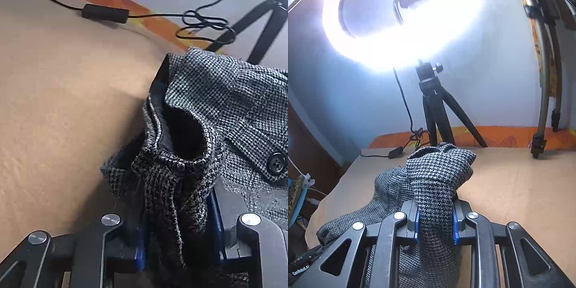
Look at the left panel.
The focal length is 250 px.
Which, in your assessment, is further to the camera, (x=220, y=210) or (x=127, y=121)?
(x=127, y=121)

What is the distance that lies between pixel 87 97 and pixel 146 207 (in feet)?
0.571

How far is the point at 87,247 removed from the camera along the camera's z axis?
7.2 cm

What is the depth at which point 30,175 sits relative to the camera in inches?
6.92

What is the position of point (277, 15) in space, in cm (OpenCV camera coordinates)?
(16.2, -15.7, 24.0)

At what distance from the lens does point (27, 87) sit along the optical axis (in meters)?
0.215

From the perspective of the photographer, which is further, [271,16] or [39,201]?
[271,16]

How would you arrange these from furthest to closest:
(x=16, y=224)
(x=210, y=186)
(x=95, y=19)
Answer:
1. (x=95, y=19)
2. (x=16, y=224)
3. (x=210, y=186)

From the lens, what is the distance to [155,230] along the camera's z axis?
0.306ft

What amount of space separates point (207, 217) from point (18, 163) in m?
0.150

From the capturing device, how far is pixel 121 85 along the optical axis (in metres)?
0.267

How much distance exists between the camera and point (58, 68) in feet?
0.804

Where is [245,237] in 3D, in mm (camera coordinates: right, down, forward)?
(32, 32, 73)

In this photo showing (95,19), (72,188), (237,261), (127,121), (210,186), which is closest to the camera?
(237,261)

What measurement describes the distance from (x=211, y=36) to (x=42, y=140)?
0.260m

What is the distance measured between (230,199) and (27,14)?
0.325 metres

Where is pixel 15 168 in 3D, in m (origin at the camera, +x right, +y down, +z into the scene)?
(-0.100, 0.022, 0.173)

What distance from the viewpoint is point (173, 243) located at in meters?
0.088

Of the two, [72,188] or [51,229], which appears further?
[72,188]

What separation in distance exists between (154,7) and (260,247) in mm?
438

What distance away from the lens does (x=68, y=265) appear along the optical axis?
0.075 metres

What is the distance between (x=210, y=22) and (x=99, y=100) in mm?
177

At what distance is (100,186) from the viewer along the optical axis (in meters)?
0.195
